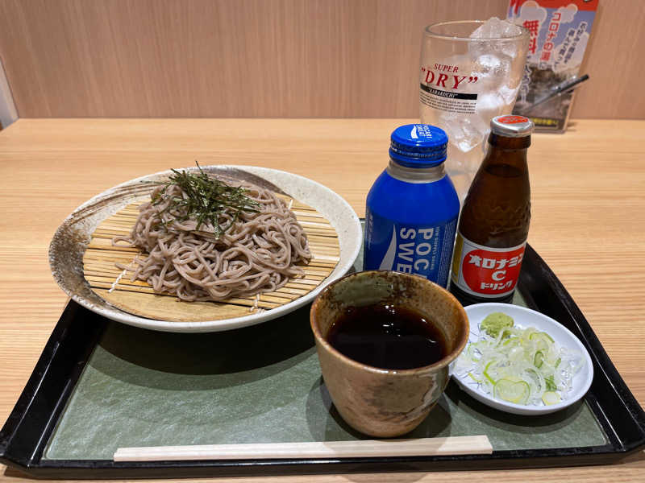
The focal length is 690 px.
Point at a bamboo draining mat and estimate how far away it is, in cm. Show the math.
Location: (199, 310)
Opposite edges: (85, 278), (337, 262)
Size in the image = √((337 - 85)² + (278 - 262)²) = 253 px
True size ≈ 18.2 cm
Depth = focal length × true size / size in the image = 690 × 18.2 / 253 = 49.6 cm
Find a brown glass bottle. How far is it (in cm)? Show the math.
Location: (494, 217)
Opposite edges: (478, 303), (515, 116)
Size in the image = √((515 - 478)² + (303 - 116)²) = 191 px
True size ≈ 12.9 cm
Depth = focal length × true size / size in the image = 690 × 12.9 / 191 = 46.6 cm
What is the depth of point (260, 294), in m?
0.488
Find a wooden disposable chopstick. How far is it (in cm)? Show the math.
Location: (314, 448)
Opposite edges: (114, 458), (488, 445)
Size in the image = √((488 - 114)² + (458 - 445)²) = 374 px
True size ≈ 21.5 cm
Depth = focal length × true size / size in the image = 690 × 21.5 / 374 = 39.7 cm
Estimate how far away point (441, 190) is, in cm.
44.3
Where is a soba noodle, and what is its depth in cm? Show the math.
Location: (217, 253)
Opposite edges: (114, 244), (307, 247)
Size in the image = √((307 - 114)² + (247 - 244)²) = 193 px
True size ≈ 14.3 cm
Depth = focal length × true size / size in the image = 690 × 14.3 / 193 = 51.1 cm
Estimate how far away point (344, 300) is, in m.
0.414
